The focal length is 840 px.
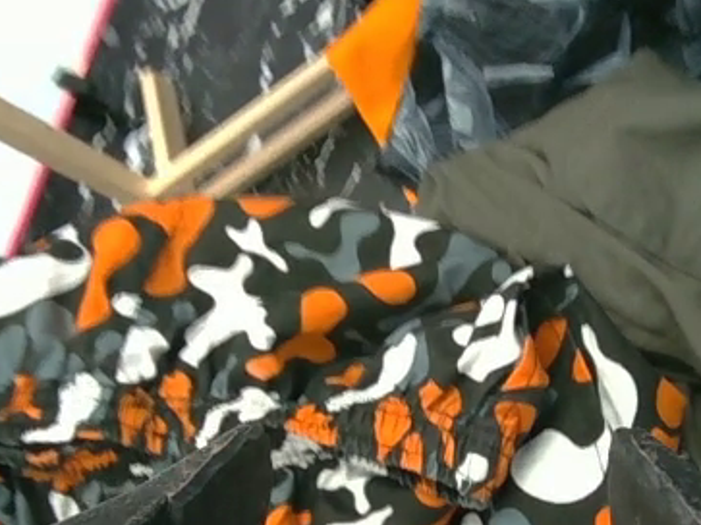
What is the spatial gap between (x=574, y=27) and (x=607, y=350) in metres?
0.19

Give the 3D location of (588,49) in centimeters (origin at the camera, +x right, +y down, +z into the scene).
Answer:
(12.5, -11.1, 43.6)

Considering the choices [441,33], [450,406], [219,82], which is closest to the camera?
[450,406]

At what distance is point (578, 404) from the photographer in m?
0.32

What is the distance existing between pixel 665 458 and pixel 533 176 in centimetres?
24.6

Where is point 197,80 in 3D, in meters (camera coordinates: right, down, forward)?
(-0.113, -0.138, 0.686)

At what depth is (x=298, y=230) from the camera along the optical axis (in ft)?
1.20

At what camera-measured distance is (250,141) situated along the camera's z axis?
1.871 ft

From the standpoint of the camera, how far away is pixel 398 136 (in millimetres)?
520

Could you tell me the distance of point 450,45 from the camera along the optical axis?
1.602ft

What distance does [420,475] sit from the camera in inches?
12.49

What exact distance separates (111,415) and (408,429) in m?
0.12

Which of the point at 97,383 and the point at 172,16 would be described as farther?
the point at 172,16

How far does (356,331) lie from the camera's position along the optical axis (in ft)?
1.15

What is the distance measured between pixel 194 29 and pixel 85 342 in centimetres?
41.5

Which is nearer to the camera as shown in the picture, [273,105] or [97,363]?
[97,363]

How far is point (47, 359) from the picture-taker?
14.00 inches

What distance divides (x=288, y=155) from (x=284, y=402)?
27.1 centimetres

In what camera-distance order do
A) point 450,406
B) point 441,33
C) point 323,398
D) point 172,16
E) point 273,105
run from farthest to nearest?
point 172,16 → point 273,105 → point 441,33 → point 323,398 → point 450,406

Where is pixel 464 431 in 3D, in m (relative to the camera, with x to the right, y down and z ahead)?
(0.043, 0.064, 0.310)

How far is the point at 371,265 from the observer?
353mm

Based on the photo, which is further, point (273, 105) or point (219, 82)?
point (219, 82)

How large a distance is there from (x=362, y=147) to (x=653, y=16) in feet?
0.69
